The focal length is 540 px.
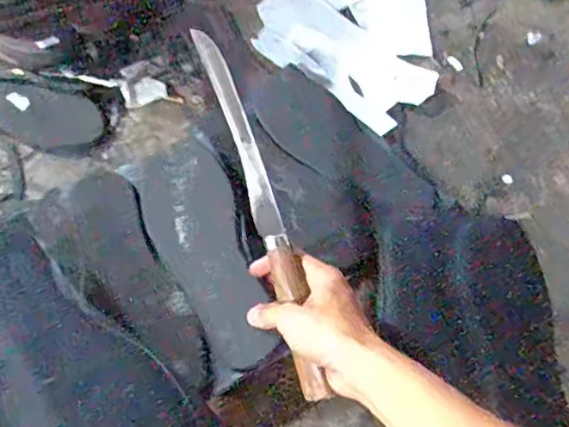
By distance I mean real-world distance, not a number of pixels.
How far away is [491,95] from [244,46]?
1.081ft

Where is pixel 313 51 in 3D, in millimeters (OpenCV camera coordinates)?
(39, -219, 731)

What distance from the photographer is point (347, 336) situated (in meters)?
0.395

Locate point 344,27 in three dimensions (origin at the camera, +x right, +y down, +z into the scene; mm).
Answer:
(84, -259, 760)

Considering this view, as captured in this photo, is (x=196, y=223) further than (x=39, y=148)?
No

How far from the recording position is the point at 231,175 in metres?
0.569

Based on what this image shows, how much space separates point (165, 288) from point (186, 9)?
1.471ft

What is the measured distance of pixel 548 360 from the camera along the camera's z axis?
527mm

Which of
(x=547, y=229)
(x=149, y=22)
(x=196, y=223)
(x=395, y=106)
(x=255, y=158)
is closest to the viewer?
(x=255, y=158)

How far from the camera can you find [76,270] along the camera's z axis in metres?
0.504

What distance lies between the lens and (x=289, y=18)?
0.771 m

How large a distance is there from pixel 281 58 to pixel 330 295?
0.399 meters

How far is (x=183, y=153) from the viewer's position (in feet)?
1.939

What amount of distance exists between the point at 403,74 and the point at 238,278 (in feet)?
1.189

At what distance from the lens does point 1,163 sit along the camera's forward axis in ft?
2.100

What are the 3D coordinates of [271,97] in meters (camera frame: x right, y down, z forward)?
(-0.016, -0.144, 0.677)

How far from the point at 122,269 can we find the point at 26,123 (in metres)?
0.276

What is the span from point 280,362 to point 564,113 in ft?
1.591

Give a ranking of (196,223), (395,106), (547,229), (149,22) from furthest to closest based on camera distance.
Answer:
(149,22) → (395,106) → (547,229) → (196,223)

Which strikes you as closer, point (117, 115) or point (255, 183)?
point (255, 183)

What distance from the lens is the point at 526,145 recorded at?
64.0cm

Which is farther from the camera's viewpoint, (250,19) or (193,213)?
(250,19)

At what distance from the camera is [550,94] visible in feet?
2.252
